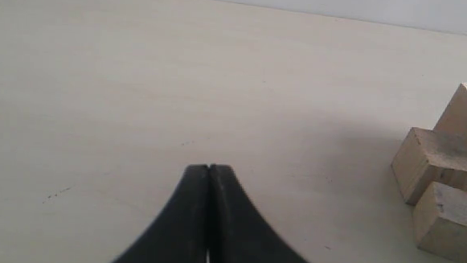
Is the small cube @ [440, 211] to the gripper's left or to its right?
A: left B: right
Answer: B
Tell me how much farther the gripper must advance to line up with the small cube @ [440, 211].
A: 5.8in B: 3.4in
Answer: A
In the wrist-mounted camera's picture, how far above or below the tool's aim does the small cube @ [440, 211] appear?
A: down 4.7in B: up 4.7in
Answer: A
